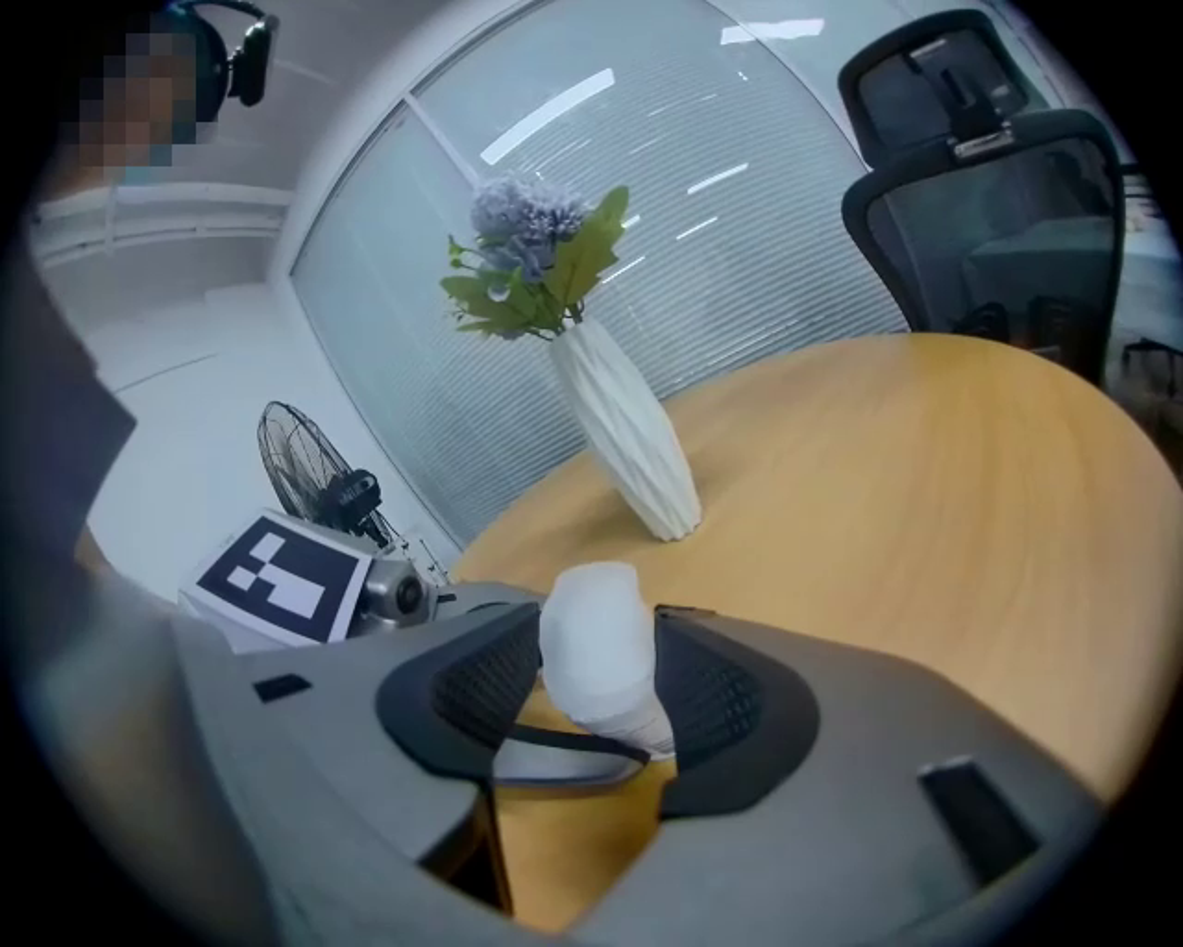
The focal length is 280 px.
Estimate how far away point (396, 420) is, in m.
1.137
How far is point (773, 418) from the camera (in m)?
0.354
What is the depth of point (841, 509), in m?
0.171
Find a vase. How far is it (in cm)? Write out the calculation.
Pixel: (625, 426)
Opposite edges: (593, 455), (662, 409)
Size in pixels = sqrt((662 - 593)^2 + (455 - 409)^2) = 83 px
Physical size: about 6.9 cm
Depth = focal length * physical size / size in pixels = 280 * 6.9 / 83 = 23.3 cm
